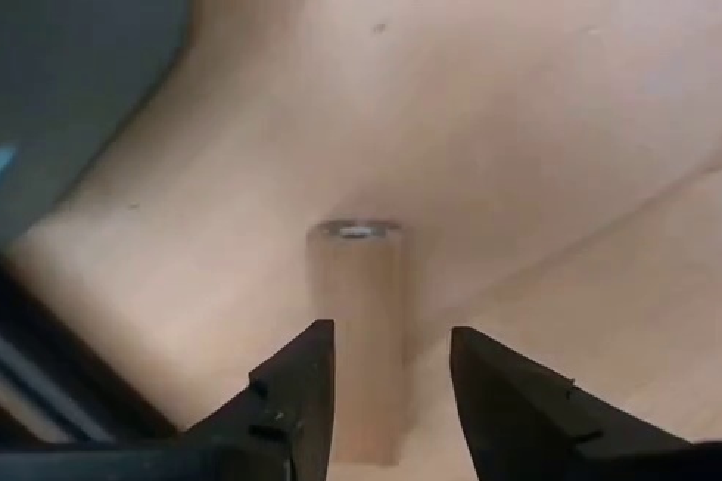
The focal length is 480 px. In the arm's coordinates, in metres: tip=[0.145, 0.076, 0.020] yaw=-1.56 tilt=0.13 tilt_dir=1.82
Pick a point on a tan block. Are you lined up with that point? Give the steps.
Tan block: at (360, 347)
Where the gripper would land: (404, 306)
Gap right in the picture ≈ -0.012 m
Gap up in the picture ≈ -0.013 m
Picture right, in the arm's axes = (cos(yaw), sin(yaw)) = (cos(-1.56), sin(-1.56)) = (0.011, -1.000)
Picture up, in the arm's axes = (-sin(yaw), cos(yaw)) = (1.000, 0.011)
Move = gap right × picture right + gap up × picture up = -0.012 × (0.011, -1.000) + (-0.013) × (1.000, 0.011) = (-0.013, 0.012) m
Goal = tip + move = (0.145, 0.076) + (-0.013, 0.012) = (0.132, 0.088) m
Distance to move = √((-0.013)² + 0.012²) = 0.018 m
Lined up (within 0.02 m)? 0.018 < 0.02, so yes
